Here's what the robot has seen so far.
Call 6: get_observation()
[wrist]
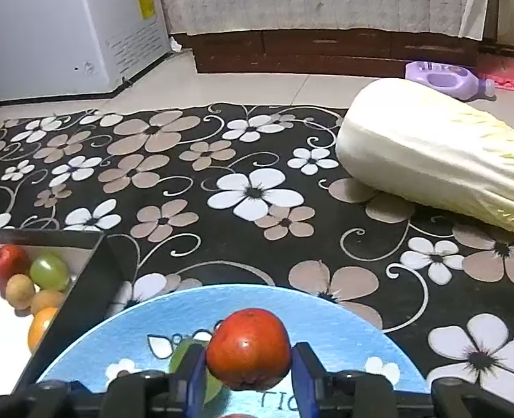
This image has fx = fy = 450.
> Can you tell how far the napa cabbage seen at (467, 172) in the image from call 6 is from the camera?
Approximately 28.5 centimeters.
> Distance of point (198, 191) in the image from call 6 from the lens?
Approximately 39.1 centimeters.
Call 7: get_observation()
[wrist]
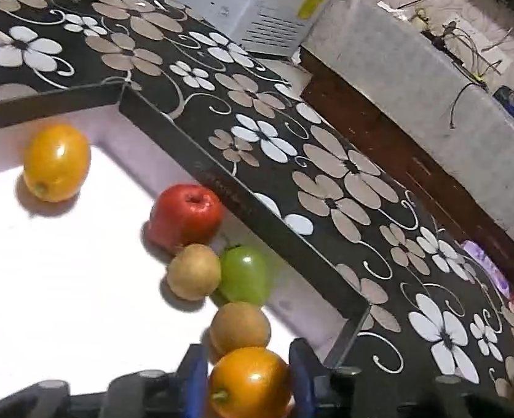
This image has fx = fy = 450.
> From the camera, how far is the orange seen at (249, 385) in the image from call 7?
Approximately 13.5 centimeters.
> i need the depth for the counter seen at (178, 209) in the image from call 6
Approximately 37.5 centimeters.
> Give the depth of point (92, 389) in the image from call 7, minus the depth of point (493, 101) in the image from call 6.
-131.2 centimeters.
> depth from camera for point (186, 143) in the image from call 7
Approximately 23.0 centimeters.
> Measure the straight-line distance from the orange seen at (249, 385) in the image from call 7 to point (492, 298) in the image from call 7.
Approximately 34.9 centimeters.
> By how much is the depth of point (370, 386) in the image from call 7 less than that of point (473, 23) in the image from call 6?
130.1 centimeters.
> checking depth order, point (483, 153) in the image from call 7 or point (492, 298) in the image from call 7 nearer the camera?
Point (492, 298) in the image from call 7.
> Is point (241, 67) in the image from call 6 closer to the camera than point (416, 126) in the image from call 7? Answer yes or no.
No.
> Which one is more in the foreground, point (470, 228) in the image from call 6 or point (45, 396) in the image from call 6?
Point (45, 396) in the image from call 6.
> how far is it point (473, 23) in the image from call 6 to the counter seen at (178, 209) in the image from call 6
Approximately 146.5 centimeters.
